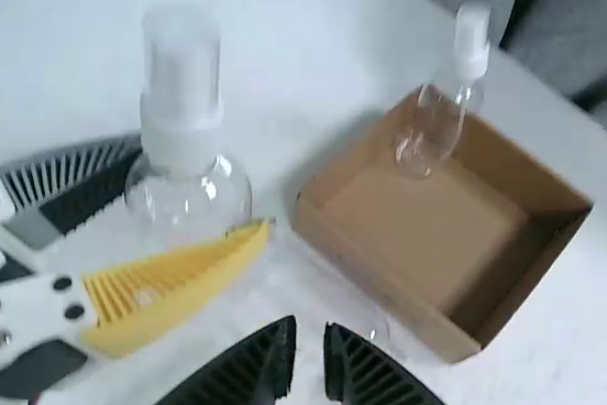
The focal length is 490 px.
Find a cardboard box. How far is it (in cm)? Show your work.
Pixel: (452, 248)
Edge pixels: (352, 147), (530, 290)
Size in the image = √((530 − 352)² + (290 − 147)²) = 228 px
Real size ≈ 17.0 cm
Distance = focal length × real size / size in the image = 490 × 17.0 / 228 = 36.5 cm
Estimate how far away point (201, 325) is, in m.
0.348
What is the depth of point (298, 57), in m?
0.458
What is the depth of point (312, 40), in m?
0.469
